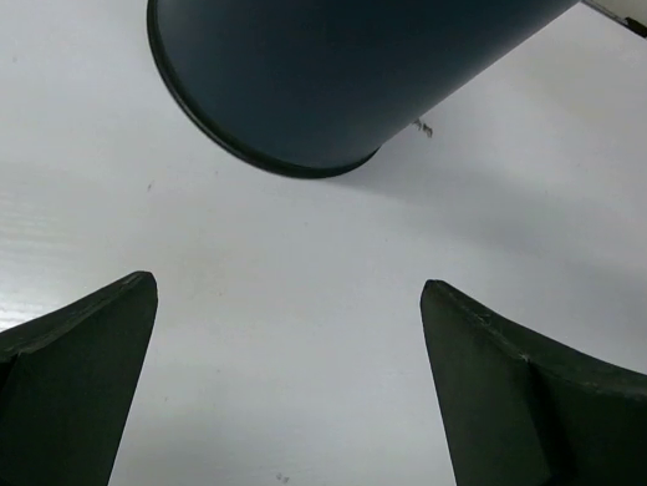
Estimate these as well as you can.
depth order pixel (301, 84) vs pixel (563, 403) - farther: Pixel (301, 84).
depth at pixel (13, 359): 8.0 centimeters.
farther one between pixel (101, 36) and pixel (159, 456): Pixel (101, 36).
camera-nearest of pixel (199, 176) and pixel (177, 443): Pixel (177, 443).
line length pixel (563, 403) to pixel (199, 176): 30.8 centimeters.
